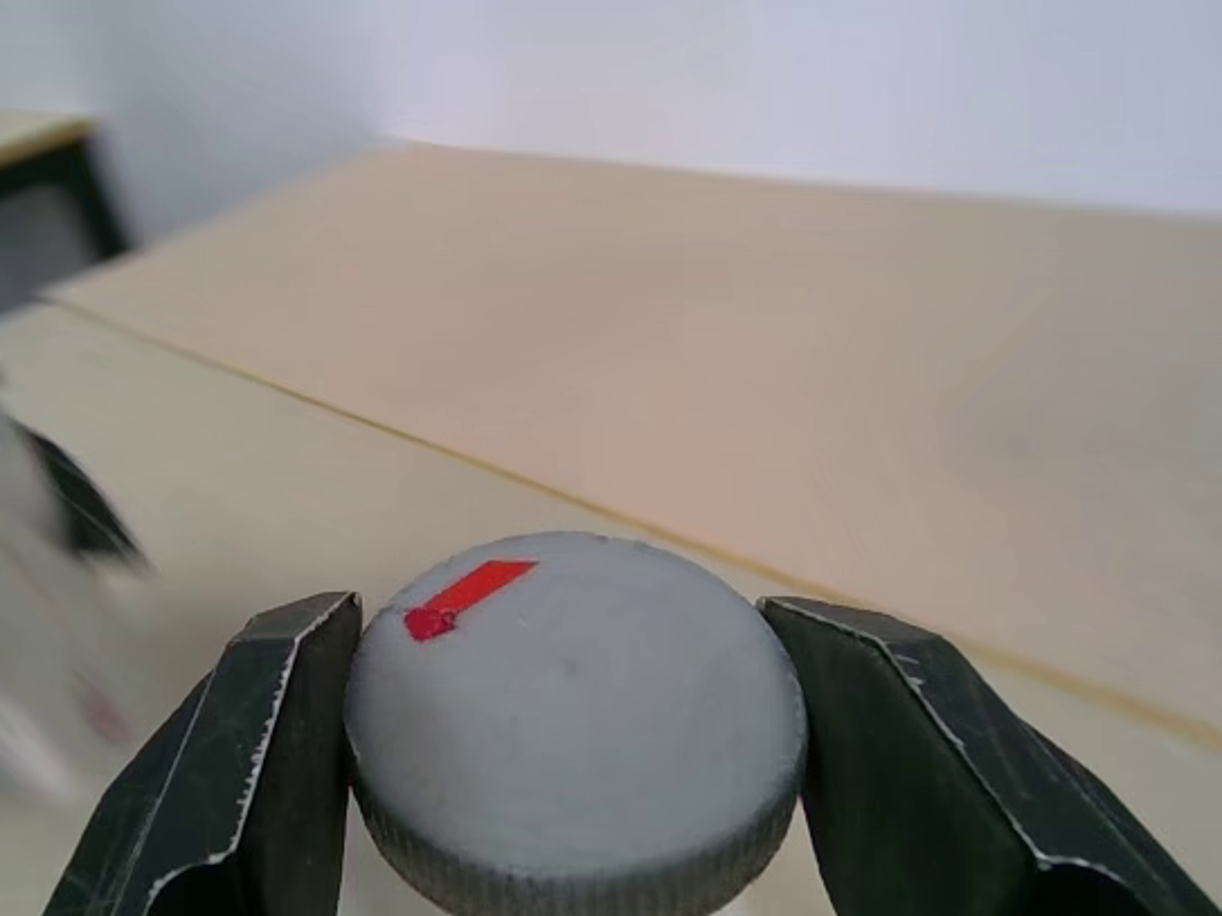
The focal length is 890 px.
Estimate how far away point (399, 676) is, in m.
0.091
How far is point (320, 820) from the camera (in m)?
0.077
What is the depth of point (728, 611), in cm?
9.6
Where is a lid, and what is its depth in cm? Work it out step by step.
Pixel: (572, 719)
Endpoints: (349, 738), (806, 738)
Span in pixels = 806 − 349 = 457 px
Actual span ≈ 4.3 cm
Distance from the camera = focal length × actual span / span in pixels = 890 × 4.3 / 457 = 8.4 cm
